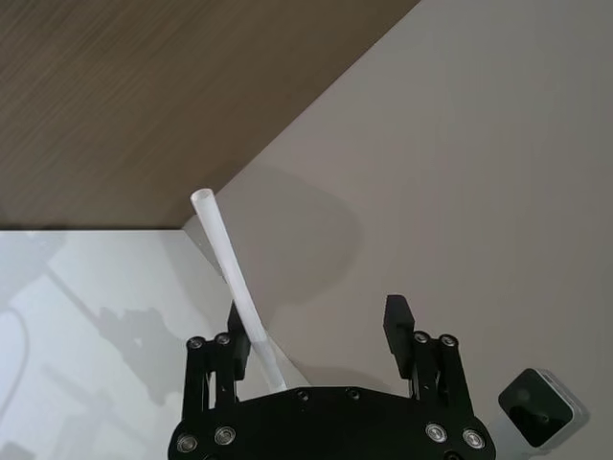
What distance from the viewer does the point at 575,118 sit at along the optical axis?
0.489 meters

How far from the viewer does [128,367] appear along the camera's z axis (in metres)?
0.363

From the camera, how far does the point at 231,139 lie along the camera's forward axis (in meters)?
0.564

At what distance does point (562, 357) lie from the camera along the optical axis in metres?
0.526

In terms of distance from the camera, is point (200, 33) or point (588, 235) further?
point (588, 235)

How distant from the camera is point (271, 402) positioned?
104 millimetres

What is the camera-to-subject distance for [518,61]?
1.650 feet

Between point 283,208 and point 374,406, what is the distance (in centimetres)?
54.3

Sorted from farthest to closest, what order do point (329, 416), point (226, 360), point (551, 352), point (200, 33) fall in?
point (551, 352), point (200, 33), point (226, 360), point (329, 416)

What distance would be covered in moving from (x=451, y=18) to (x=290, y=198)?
13.78 inches

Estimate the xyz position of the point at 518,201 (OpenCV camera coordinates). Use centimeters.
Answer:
(29.4, -4.6, 52.2)

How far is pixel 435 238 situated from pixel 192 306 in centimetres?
36.9

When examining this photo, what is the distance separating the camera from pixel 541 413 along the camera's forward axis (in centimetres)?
25.5

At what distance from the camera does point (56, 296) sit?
0.356 m

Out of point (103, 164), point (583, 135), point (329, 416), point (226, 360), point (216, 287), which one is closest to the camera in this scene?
point (329, 416)

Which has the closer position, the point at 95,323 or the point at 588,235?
the point at 95,323

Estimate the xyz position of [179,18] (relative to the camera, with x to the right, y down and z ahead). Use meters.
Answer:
(-0.108, -0.183, 0.318)

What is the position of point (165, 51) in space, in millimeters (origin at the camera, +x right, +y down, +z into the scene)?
(-127, -164, 335)

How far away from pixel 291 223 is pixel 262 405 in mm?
533

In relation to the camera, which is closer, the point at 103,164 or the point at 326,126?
the point at 103,164

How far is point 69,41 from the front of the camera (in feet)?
0.859

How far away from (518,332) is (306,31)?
50.2cm

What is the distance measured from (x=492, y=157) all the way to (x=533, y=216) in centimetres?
9.8
